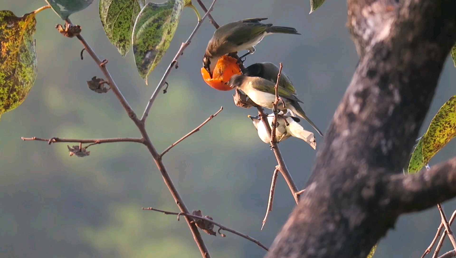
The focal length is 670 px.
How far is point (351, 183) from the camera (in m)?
0.632
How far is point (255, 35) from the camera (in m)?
1.381
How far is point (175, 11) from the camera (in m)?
0.818
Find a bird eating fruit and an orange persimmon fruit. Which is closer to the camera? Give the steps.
Bird eating fruit: pixel (239, 39), depth: about 135.0 cm
Orange persimmon fruit: pixel (221, 73), depth: about 107.0 cm
Compare the depths: 107.0 < 135.0
Answer: orange persimmon fruit
